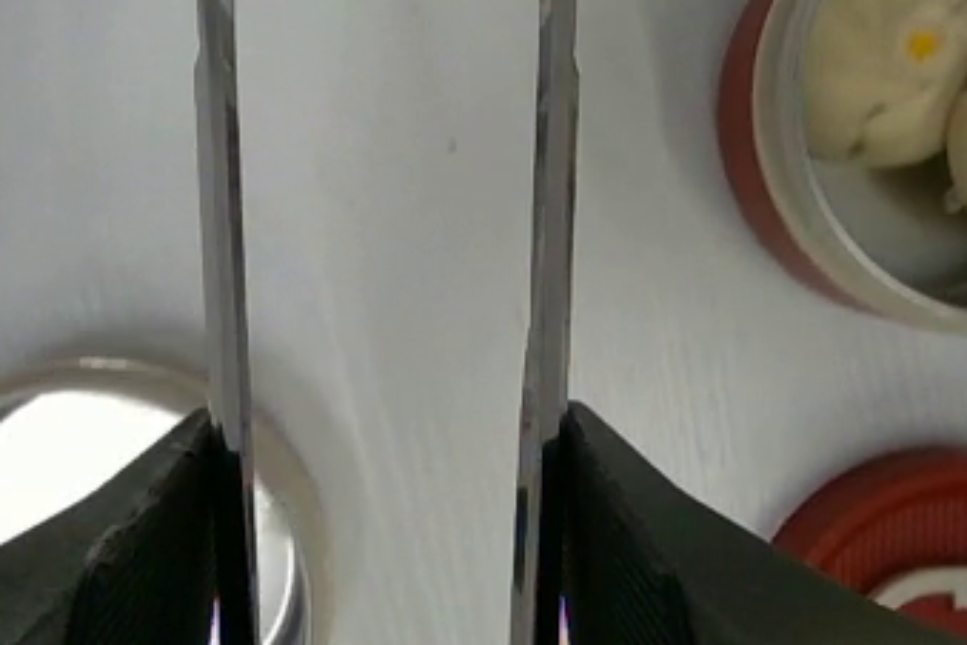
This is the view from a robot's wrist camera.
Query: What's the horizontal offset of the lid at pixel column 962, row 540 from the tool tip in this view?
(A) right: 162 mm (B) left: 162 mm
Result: A
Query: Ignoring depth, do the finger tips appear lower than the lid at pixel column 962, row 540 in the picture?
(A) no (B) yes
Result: A
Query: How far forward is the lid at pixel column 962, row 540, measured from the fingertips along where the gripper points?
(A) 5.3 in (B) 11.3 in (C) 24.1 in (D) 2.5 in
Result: D
